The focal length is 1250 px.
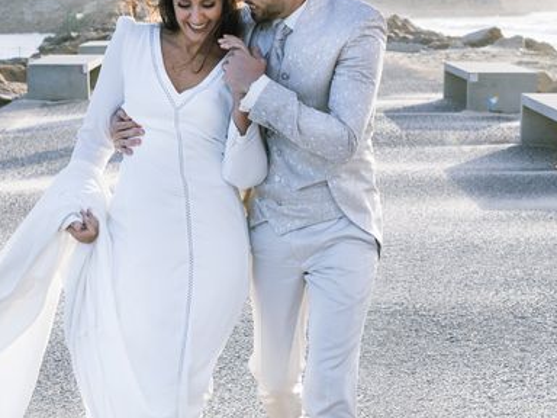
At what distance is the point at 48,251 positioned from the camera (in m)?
3.38

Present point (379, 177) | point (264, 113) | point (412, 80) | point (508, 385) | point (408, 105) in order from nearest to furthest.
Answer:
1. point (264, 113)
2. point (508, 385)
3. point (379, 177)
4. point (408, 105)
5. point (412, 80)

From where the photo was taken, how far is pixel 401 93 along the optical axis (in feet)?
55.8

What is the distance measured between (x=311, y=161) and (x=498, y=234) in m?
4.83

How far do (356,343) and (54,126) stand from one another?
10636 millimetres

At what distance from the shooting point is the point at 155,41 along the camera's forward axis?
10.8 feet

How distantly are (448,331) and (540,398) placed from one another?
999mm

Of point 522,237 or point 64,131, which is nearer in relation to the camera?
point 522,237

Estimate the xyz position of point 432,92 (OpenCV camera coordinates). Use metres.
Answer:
(2.12, -1.60, 17.15)

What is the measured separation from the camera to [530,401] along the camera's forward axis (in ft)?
15.6

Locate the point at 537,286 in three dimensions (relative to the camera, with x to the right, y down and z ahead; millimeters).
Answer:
(1357, 406, 6541)

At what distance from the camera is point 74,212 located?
333cm

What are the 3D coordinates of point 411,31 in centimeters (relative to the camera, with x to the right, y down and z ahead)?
(333, -446, 3130)

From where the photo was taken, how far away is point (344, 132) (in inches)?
122

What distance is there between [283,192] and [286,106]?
30cm

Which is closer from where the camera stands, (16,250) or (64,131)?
(16,250)

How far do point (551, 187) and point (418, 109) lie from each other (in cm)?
559

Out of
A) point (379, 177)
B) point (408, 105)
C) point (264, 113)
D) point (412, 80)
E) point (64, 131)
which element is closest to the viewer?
point (264, 113)

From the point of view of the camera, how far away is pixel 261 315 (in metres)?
3.41

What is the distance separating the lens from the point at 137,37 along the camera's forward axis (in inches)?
130

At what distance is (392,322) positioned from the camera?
5917 mm

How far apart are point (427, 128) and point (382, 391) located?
8419 millimetres
